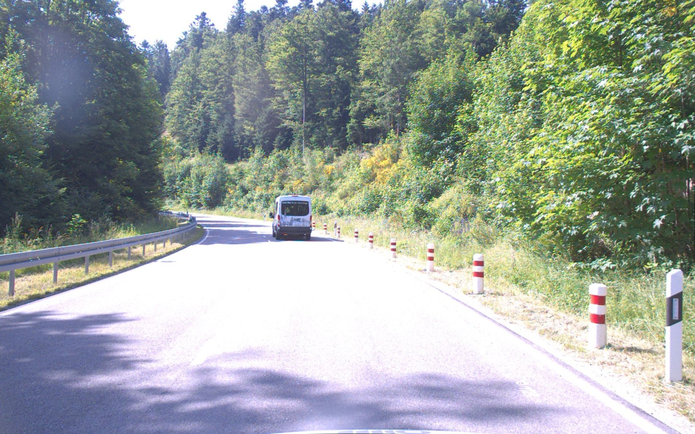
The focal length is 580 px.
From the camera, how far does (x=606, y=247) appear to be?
11.3 m

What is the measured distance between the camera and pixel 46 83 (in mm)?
40166

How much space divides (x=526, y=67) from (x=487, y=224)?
10274 mm

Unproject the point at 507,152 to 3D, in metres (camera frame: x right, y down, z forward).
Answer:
(5.59, -2.12, 21.13)

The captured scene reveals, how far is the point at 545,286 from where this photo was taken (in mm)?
12431

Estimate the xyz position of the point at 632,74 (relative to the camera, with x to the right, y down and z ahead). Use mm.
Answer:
(5247, -2487, 10958)

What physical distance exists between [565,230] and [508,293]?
2261mm

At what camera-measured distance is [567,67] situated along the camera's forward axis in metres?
12.3

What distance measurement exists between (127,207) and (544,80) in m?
47.4

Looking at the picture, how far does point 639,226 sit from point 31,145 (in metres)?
20.1

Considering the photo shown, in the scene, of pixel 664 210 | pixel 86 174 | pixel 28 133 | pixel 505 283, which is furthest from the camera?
pixel 86 174

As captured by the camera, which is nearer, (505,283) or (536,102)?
(505,283)

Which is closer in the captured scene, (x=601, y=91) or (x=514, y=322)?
(x=514, y=322)

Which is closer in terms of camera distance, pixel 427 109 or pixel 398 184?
pixel 427 109

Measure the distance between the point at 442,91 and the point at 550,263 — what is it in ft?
93.8

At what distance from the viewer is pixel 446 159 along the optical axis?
38077 millimetres

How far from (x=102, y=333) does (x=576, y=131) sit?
8969 millimetres

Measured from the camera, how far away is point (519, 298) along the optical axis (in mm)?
10508

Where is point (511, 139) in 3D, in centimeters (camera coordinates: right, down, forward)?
(571, -254, 2111)

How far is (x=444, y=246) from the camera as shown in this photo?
72.3 feet

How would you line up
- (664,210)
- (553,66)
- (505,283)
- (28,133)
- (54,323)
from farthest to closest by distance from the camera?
(28,133) > (505,283) > (553,66) > (664,210) > (54,323)

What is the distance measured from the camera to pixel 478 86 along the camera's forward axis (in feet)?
111

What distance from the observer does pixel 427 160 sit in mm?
41409
